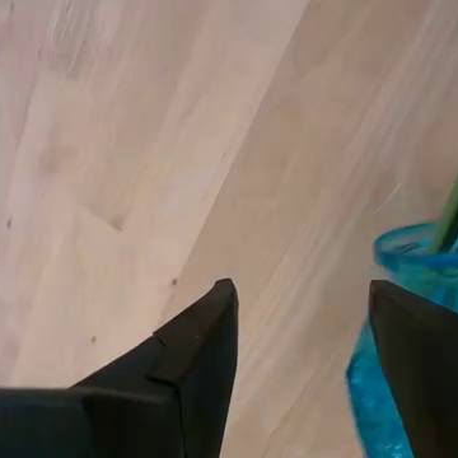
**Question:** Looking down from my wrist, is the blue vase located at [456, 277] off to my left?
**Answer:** No.

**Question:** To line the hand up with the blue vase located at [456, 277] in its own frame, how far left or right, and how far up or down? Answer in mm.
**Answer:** Right 73 mm; down 23 mm.

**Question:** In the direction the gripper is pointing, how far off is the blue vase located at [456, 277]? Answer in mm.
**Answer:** About 63 mm.

